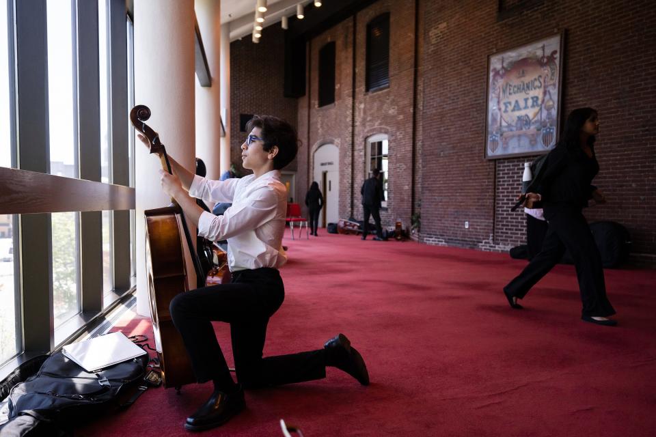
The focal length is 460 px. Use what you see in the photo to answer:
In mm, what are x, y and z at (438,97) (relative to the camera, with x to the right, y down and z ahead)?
(2267, -2478, 9484)

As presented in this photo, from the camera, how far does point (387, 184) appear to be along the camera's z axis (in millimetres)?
11719

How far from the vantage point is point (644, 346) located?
2797 millimetres

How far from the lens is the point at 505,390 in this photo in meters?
2.14

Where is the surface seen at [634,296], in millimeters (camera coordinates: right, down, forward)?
(2881, 736, 4340)

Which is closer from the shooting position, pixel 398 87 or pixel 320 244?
pixel 320 244

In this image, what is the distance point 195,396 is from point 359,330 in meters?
1.34

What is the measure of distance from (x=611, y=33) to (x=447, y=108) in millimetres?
3157

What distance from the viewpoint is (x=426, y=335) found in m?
2.99

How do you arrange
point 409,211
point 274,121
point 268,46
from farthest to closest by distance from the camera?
point 268,46 > point 409,211 > point 274,121

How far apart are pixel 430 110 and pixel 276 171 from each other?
8309 millimetres

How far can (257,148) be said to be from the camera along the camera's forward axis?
1967 millimetres

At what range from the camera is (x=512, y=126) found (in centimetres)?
791

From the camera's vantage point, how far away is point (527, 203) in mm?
3377

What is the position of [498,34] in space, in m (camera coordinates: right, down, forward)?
(3.03, -3.27, 8.20)

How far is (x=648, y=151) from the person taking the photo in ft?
20.5

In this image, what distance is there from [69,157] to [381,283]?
315cm

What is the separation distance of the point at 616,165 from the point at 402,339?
5357 millimetres

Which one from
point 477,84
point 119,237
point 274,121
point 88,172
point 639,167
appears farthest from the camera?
point 477,84

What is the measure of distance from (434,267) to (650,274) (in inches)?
102

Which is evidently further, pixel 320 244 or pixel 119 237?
pixel 320 244

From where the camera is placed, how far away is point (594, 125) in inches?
129

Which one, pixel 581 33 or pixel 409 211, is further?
pixel 409 211
